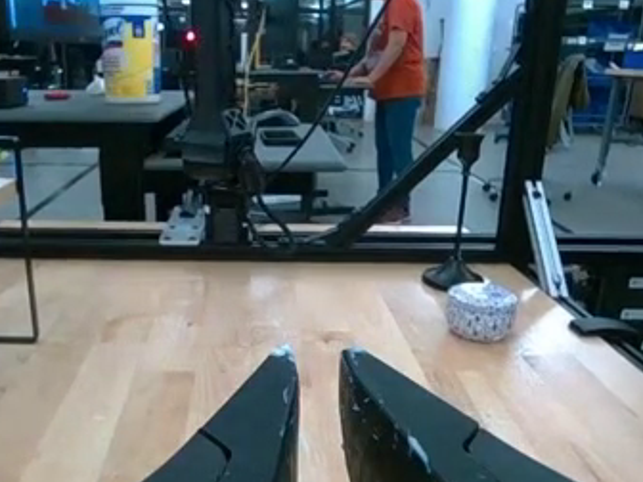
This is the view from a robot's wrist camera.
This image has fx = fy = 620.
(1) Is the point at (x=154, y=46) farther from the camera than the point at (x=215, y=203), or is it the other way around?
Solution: The point at (x=154, y=46)
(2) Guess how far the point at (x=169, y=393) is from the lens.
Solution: Roughly 461 mm
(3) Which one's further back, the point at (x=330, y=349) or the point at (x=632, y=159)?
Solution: The point at (x=632, y=159)
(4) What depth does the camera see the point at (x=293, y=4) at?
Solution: Roughly 4058 mm
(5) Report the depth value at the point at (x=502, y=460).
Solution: Roughly 67 mm
